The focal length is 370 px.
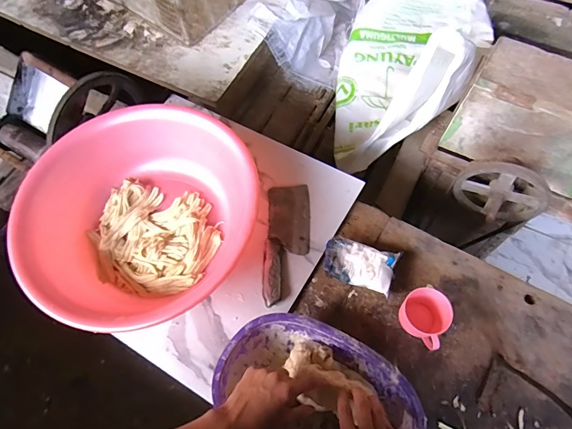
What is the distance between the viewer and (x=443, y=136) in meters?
0.967

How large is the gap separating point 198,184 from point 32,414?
1.266 metres

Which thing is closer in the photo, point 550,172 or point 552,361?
point 552,361

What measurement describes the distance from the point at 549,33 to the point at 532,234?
29.41 inches

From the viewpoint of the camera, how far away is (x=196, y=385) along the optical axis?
1.952 ft

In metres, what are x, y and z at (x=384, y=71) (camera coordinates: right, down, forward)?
(0.303, -0.434, 1.177)

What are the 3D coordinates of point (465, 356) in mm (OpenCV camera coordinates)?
(303, 242, 609)

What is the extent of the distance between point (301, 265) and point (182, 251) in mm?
218

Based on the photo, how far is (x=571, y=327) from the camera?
629 mm

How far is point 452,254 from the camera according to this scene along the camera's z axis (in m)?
0.691

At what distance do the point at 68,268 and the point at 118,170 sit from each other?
0.691 ft

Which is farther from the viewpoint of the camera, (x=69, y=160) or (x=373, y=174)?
(x=373, y=174)

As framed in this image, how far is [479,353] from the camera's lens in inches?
24.02

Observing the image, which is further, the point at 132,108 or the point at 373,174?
the point at 373,174

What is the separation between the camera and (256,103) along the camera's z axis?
1.359 m

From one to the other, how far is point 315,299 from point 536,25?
1.348m

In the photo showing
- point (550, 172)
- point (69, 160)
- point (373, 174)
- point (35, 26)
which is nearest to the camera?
point (69, 160)

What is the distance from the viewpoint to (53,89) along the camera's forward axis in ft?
2.987

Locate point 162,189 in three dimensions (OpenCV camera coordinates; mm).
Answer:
(-252, -49, 758)

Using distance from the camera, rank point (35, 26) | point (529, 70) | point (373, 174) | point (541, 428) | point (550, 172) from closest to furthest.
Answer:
1. point (541, 428)
2. point (529, 70)
3. point (550, 172)
4. point (373, 174)
5. point (35, 26)

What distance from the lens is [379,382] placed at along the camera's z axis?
567 mm

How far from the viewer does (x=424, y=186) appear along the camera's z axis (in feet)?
3.572

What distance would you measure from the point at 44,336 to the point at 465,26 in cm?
187.7
